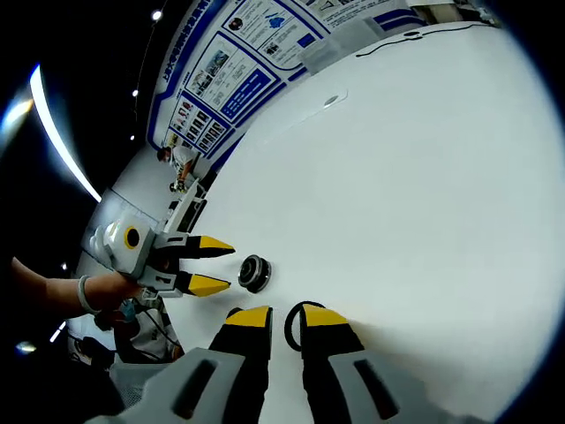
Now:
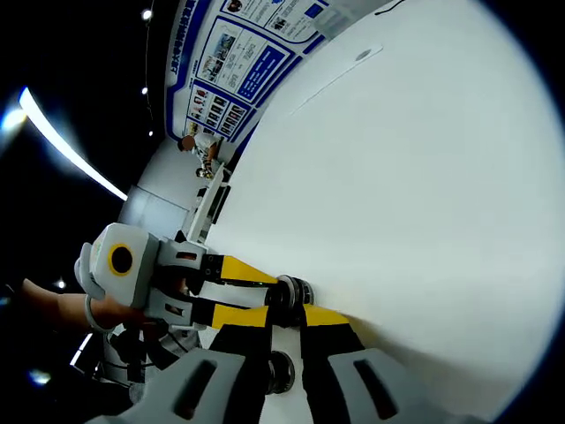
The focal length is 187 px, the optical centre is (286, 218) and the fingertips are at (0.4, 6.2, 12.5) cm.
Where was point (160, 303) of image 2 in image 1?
[152, 275]
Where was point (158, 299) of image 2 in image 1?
[150, 273]
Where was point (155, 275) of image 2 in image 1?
[149, 256]
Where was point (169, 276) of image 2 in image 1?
[161, 256]
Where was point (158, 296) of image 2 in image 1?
[150, 270]
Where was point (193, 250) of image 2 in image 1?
[180, 235]
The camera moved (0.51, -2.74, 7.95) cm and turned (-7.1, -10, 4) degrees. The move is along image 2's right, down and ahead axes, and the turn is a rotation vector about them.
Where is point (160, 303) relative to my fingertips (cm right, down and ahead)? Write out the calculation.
Match in image 1: (152, 275)
Lens distortion: too large to triangulate
Estimated depth ≈ 13.1 cm
Right of the camera ≈ -11.6 cm
Down from the camera ≈ 7.8 cm
Offset = (right, down, depth) - fingertips = (-11.6, 7.8, 13.1) - (0.4, 6.2, 12.5) = (-12.0, 1.6, 0.6) cm
Between the fingers? no
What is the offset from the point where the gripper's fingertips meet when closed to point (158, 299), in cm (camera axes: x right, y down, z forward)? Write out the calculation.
Match in image 1: (150, 273)
Lens distortion: too large to triangulate
Estimated depth ≈ 13.2 cm
Right of the camera ≈ -11.8 cm
Down from the camera ≈ 7.6 cm
Offset = (right, down, depth) - fingertips = (-11.8, 7.6, 13.2) - (0.4, 6.2, 12.5) = (-12.2, 1.4, 0.7) cm
Between the fingers? no
